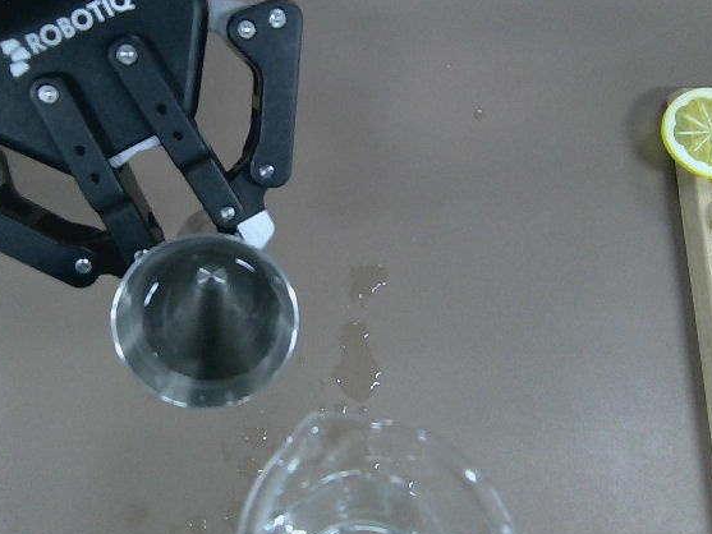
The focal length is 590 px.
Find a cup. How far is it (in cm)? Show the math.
Location: (354, 483)
Endpoints: (256, 482), (487, 482)
Apparent size = 487 - 256 = 231 px
True size ~ 14.0 cm
Depth = focal length * true size / apparent size = 590 * 14.0 / 231 = 35.8 cm
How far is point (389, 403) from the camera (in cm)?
35.9
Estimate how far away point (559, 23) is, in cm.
39.8
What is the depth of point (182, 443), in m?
0.348
